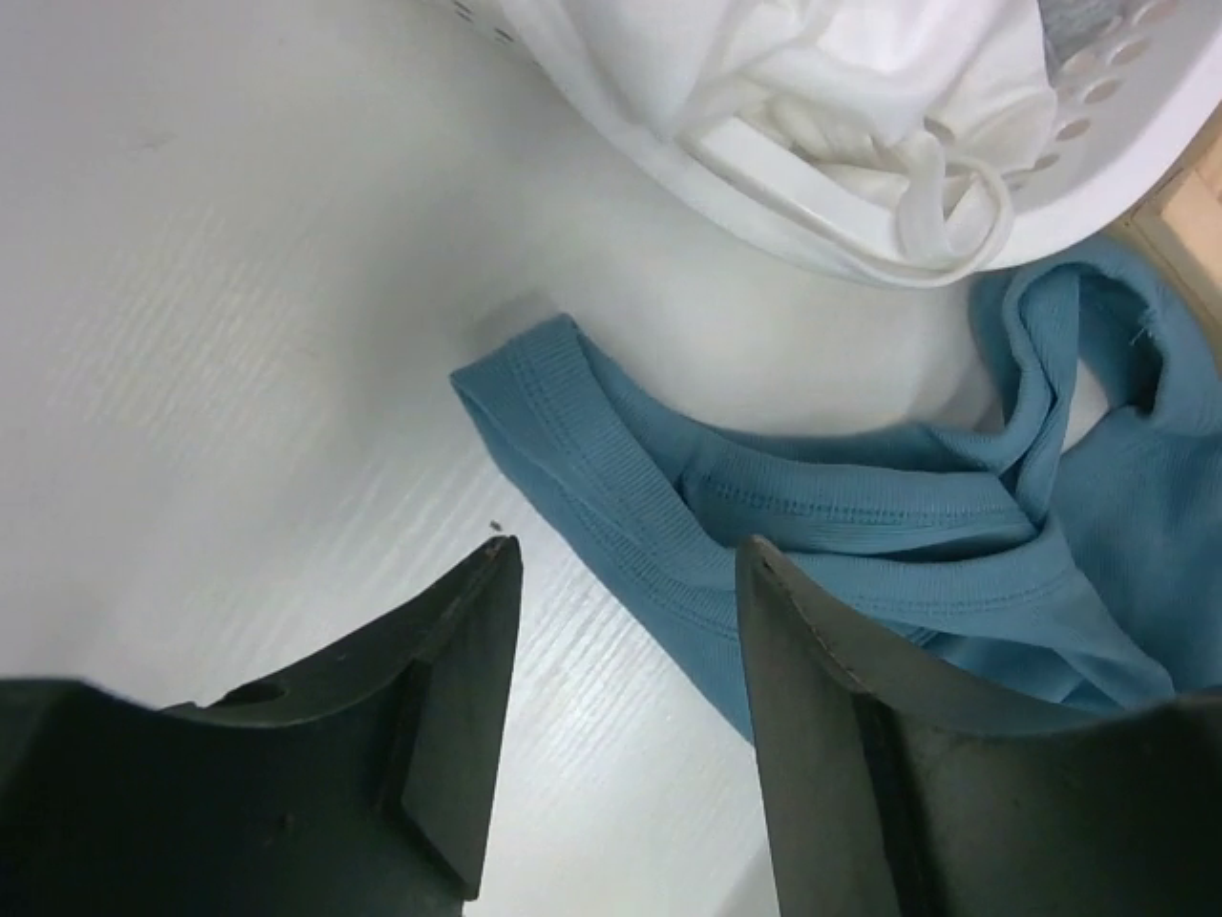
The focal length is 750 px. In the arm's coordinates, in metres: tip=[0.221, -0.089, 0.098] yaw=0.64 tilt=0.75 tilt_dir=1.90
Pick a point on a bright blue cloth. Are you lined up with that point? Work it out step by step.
Bright blue cloth: pixel (1051, 572)
Going straight down, the gripper lands at: (567, 493)
Offset right in the image ≈ 0.155 m
Offset up in the image ≈ -0.032 m
Image right, in the arm's axes = (cos(yaw), sin(yaw)) = (cos(0.64), sin(0.64)) = (0.802, 0.597)
Image up, in the arm's axes = (-sin(yaw), cos(yaw)) = (-0.597, 0.802)
Move = offset right × image right + offset up × image up = 0.155 × (0.802, 0.597) + (-0.032) × (-0.597, 0.802) = (0.143, 0.067) m
New position = tip + move = (0.221, -0.089) + (0.143, 0.067) = (0.364, -0.022) m
Distance to move = √(0.143² + 0.067²) = 0.158 m
Lined up (within 0.02 m)? 0.158 ≥ 0.02, so no
